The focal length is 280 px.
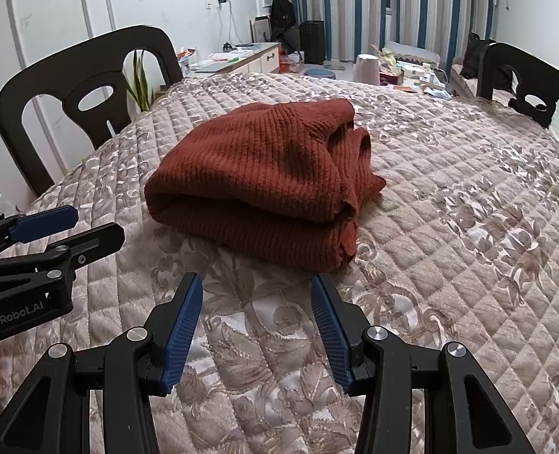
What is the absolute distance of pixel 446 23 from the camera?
260.2 cm

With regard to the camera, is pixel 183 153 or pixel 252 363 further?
pixel 183 153

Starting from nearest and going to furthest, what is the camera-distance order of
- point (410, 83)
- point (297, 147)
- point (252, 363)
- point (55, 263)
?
point (55, 263) → point (252, 363) → point (297, 147) → point (410, 83)

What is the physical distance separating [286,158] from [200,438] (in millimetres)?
198

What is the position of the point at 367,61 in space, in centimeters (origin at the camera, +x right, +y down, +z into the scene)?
(44.8, -79.1, 113.5)

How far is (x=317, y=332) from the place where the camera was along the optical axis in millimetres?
172

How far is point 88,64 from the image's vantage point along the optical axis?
13.65 inches

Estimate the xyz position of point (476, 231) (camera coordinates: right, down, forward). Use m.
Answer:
(0.199, 0.008, 0.228)

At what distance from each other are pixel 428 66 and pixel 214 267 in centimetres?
249.2

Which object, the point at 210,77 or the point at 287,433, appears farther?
the point at 210,77

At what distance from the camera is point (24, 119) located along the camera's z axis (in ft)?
2.722

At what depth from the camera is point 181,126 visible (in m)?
0.391

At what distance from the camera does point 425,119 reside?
410 mm

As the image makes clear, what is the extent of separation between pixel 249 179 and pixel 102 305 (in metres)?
0.152

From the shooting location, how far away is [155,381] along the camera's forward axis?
0.064 meters

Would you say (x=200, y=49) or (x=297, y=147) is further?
(x=200, y=49)

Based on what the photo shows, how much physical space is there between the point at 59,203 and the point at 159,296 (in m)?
0.215

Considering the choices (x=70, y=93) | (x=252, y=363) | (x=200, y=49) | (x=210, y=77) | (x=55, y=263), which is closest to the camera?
(x=55, y=263)

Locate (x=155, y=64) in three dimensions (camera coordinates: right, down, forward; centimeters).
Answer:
(-83.5, -111.2, 153.7)

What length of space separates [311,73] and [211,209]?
2127 mm

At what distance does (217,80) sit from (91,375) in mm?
627

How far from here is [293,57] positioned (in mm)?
3055

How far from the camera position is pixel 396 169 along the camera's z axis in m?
0.300
